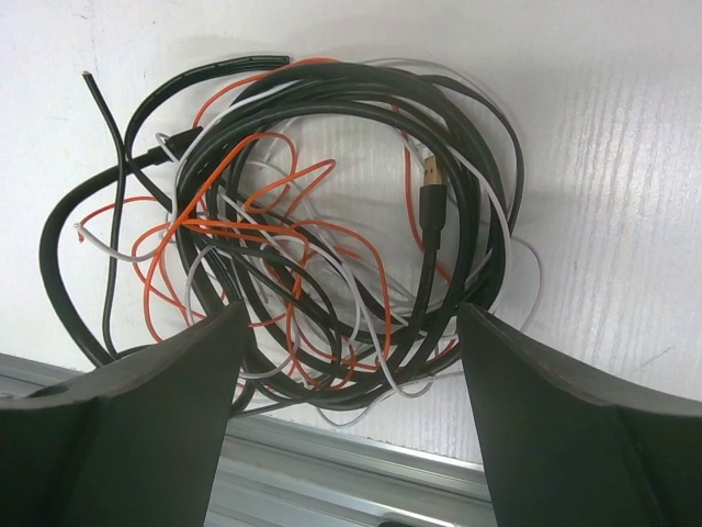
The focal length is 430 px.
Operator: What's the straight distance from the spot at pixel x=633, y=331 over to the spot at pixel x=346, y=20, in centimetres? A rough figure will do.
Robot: Approx. 18 cm
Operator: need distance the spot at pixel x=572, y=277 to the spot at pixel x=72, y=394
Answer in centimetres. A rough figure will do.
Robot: Approx. 18 cm
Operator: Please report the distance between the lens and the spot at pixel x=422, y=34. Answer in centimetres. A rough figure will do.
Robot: Approx. 18 cm
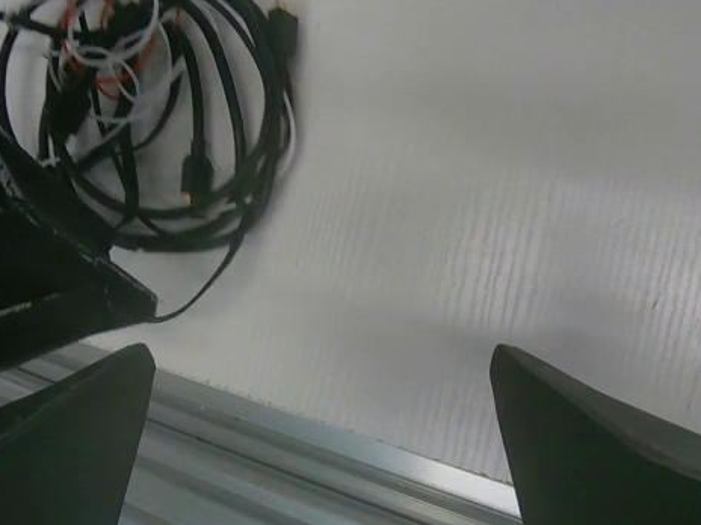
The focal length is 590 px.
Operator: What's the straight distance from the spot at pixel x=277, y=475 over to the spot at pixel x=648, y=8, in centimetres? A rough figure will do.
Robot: Approx. 25 cm
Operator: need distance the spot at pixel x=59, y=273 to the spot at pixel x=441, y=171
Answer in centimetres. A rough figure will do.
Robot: Approx. 16 cm
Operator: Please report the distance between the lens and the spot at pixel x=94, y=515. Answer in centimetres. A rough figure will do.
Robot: Approx. 11 cm
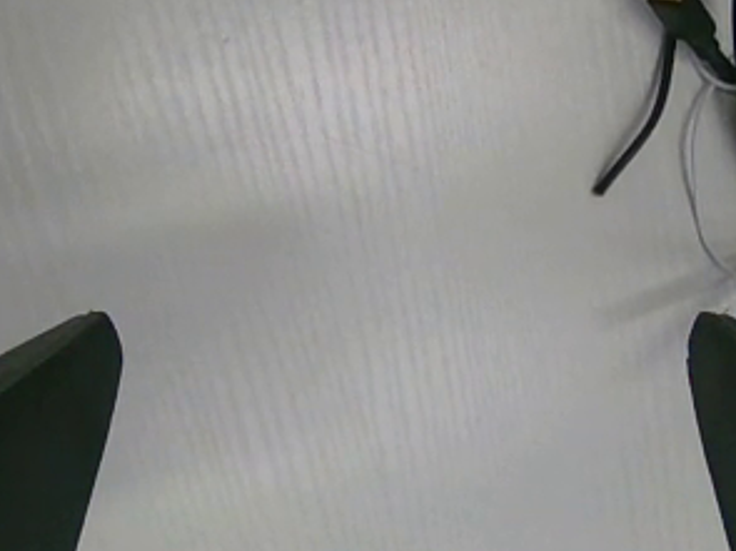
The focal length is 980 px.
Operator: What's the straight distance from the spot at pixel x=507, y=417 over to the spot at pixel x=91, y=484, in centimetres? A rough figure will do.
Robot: Approx. 18 cm
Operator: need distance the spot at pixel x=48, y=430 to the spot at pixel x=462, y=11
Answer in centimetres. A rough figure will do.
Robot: Approx. 19 cm
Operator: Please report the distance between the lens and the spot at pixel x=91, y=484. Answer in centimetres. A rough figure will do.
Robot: Approx. 14 cm
